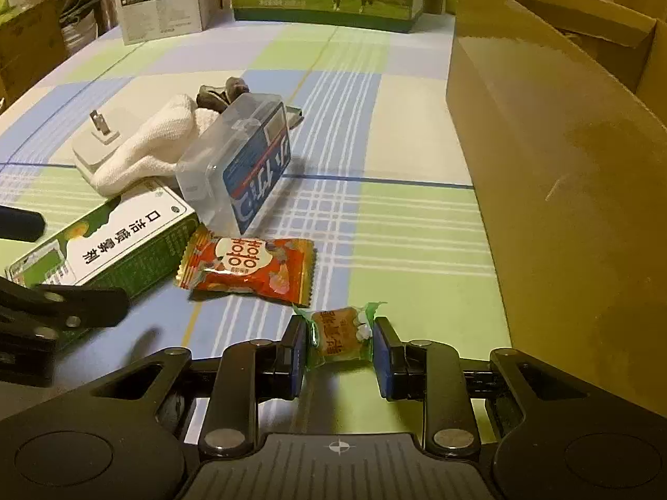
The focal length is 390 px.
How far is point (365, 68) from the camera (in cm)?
38.9
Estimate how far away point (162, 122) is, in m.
0.207
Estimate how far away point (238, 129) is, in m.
0.209
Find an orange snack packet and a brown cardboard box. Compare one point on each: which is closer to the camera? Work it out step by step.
Orange snack packet: at (277, 268), depth ~ 19.5 cm
Brown cardboard box: at (619, 202), depth ~ 8.9 cm
Comparison: 8.9 < 19.5
Closer: brown cardboard box
